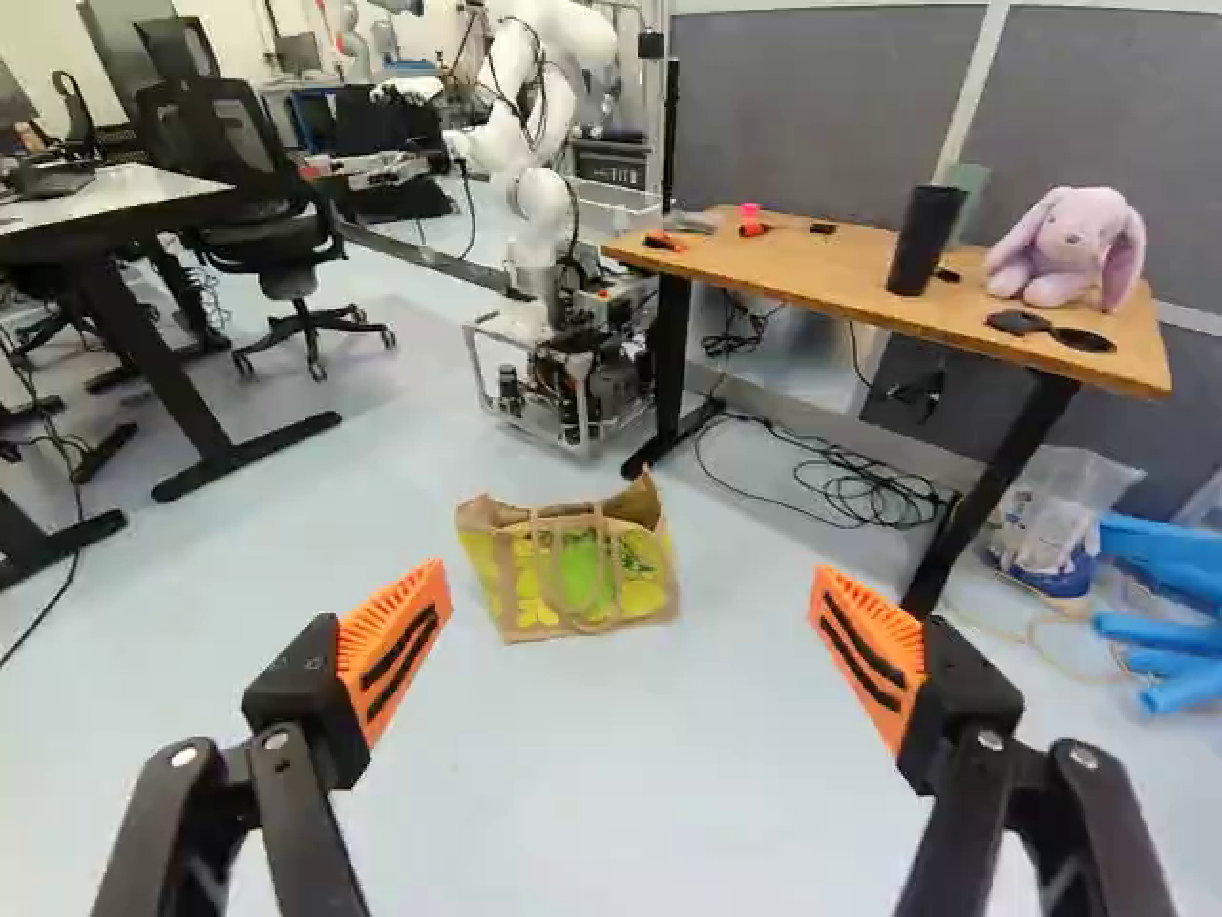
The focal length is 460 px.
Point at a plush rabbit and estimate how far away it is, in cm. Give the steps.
Pixel: (1072, 247)
Edge pixels: (1062, 305), (1069, 187)
Size in pixels = √((1069 - 1062)² + (305 - 187)²) = 118 px
Actual size ≈ 20.6 cm
Distance = focal length · actual size / size in pixels = 460 · 20.6 / 118 = 80.3 cm
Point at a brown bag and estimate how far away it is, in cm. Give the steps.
Pixel: (573, 583)
Edge pixels: (477, 573), (673, 546)
Size in pixels = √((673 - 477)² + (573 - 546)²) = 198 px
Actual size ≈ 46.8 cm
Distance = focal length · actual size / size in pixels = 460 · 46.8 / 198 = 108.7 cm
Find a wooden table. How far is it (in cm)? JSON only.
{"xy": [839, 283], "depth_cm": 94.5}
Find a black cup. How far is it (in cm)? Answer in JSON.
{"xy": [925, 243], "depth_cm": 84.3}
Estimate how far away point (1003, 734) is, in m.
0.10
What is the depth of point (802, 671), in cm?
105.0
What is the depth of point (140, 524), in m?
1.39
